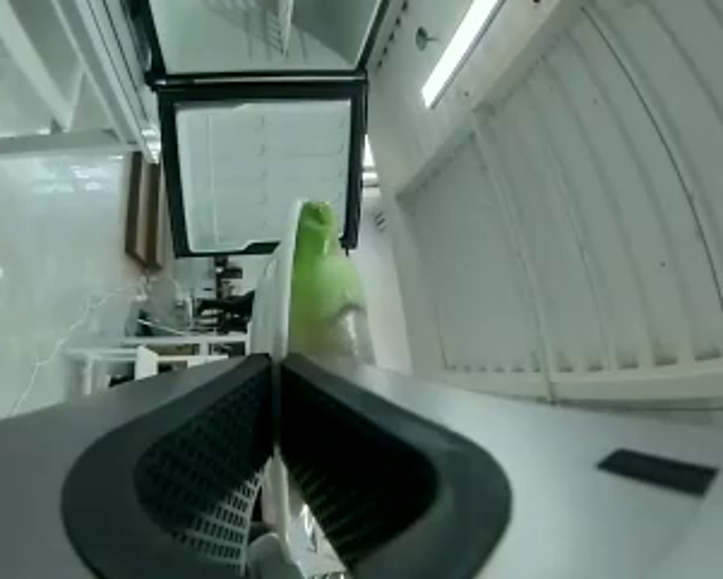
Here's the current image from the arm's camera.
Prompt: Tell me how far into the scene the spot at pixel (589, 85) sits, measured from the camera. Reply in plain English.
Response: The spot at pixel (589, 85) appears at a camera distance of 6.1 feet.

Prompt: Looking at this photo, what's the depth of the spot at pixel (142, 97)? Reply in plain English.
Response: Relative to the camera, the spot at pixel (142, 97) sits at a depth of 1.9 feet.

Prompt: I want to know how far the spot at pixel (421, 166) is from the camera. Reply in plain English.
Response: The depth of the spot at pixel (421, 166) is 12.2 feet.

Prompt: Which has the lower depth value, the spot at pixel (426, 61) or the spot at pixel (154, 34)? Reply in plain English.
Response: Measured from the camera, the closer of the spot at pixel (426, 61) and the spot at pixel (154, 34) is the spot at pixel (154, 34).

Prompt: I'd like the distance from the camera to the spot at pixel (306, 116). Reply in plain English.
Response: The camera is separated from the spot at pixel (306, 116) by 2.4 feet.

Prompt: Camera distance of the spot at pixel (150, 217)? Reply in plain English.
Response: The estimated depth of the spot at pixel (150, 217) from the camera is 9.3 feet.

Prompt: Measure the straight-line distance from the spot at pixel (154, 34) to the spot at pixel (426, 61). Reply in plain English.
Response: distance from the spot at pixel (154, 34) to the spot at pixel (426, 61) is roughly 11.6 feet

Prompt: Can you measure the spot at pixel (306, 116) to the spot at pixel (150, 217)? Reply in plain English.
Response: The real-world distance between the spot at pixel (306, 116) and the spot at pixel (150, 217) is approximately 9.0 feet.

